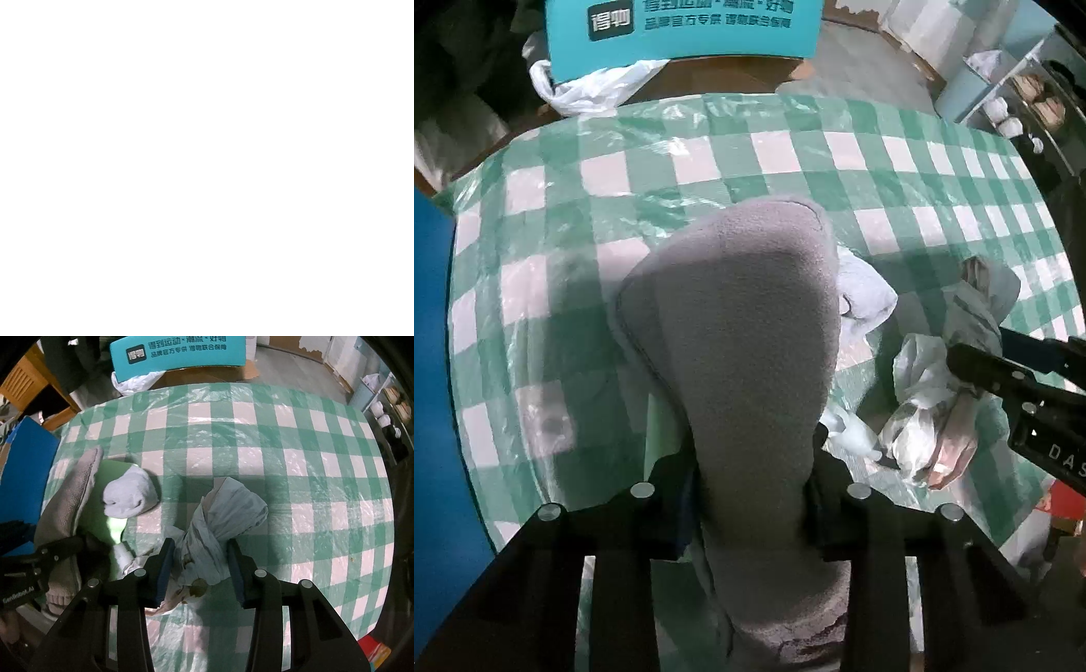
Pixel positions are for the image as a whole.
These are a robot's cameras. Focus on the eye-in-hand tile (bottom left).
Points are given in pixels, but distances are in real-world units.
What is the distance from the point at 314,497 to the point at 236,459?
0.106 metres

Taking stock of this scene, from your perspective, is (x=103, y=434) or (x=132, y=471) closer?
(x=132, y=471)

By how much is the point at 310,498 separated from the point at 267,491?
5.8 cm

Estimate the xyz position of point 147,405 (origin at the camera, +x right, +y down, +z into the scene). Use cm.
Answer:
(-7.8, -14.3, 19.4)

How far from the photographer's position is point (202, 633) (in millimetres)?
129

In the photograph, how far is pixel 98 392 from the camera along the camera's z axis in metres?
0.492

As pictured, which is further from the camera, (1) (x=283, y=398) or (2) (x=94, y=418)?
(2) (x=94, y=418)

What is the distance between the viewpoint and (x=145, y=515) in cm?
17.5

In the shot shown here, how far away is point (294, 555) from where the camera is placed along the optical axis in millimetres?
146

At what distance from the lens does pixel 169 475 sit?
0.597 feet

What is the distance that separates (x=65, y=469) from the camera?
18.8cm

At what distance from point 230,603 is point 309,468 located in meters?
0.182

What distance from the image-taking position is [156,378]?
30.7 centimetres

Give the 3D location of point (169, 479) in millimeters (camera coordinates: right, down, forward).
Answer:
(-36, -27, 181)

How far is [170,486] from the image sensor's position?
0.588 ft

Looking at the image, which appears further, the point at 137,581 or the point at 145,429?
the point at 145,429

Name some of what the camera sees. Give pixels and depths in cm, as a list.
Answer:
- green cloth (113, 527): 17.2 cm
- white plastic bag (134, 382): 30.6 cm
- rolled white sock (129, 496): 13.5 cm

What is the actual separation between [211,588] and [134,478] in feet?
0.438
